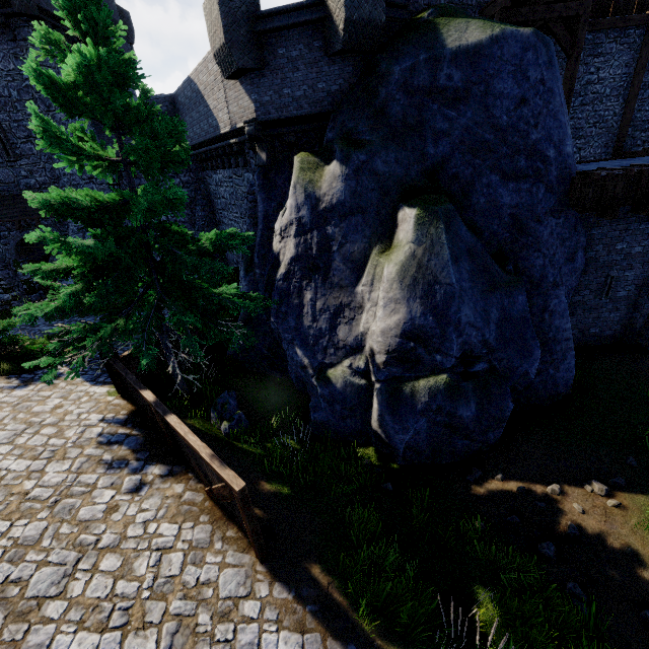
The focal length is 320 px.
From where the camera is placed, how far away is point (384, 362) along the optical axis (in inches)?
327

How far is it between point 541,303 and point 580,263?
6.92ft

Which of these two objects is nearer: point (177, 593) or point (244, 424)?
point (177, 593)

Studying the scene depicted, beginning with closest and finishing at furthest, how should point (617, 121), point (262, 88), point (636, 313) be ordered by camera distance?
point (262, 88) < point (636, 313) < point (617, 121)

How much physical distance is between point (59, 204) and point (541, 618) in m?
11.5

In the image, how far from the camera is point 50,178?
18.5 metres

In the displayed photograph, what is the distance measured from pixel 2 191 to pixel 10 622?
76.0ft

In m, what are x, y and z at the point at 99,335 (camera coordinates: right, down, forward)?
(-5.28, 0.25, 7.63)

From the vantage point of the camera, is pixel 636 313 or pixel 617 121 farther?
pixel 617 121

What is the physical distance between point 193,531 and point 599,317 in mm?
13682

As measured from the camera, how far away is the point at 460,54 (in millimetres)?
8703

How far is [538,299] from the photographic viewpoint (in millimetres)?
9141

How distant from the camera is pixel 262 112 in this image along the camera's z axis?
1033 cm

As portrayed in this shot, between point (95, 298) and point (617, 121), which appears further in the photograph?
point (617, 121)

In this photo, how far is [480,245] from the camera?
8.26 meters

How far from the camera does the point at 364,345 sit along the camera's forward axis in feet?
29.2

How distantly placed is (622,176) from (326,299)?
29.7 ft

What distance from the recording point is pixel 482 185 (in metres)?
8.79

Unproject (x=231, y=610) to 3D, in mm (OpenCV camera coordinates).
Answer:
(-1408, 4349, 4926)

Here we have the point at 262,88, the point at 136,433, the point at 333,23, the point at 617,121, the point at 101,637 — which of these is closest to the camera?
the point at 101,637

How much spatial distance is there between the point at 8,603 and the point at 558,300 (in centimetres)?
1315

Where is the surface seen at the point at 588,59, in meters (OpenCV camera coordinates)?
(11.09, -11.13, 13.62)

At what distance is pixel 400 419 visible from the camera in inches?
325
